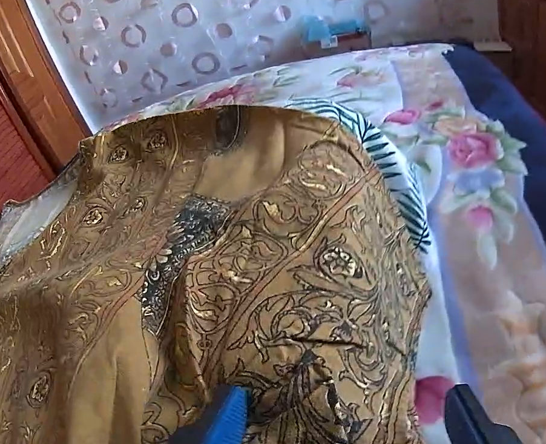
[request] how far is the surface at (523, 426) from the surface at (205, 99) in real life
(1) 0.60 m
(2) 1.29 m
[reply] (2)
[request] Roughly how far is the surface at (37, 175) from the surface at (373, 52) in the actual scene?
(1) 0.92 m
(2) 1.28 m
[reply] (2)
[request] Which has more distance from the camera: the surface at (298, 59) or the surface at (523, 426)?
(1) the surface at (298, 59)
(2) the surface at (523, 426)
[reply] (1)
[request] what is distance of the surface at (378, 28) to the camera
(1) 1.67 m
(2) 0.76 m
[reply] (1)
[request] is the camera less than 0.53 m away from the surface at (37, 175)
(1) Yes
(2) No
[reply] (2)
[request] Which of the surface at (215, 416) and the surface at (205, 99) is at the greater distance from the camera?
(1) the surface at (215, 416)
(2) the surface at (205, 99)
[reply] (2)
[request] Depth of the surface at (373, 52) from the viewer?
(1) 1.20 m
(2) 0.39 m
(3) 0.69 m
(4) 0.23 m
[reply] (1)
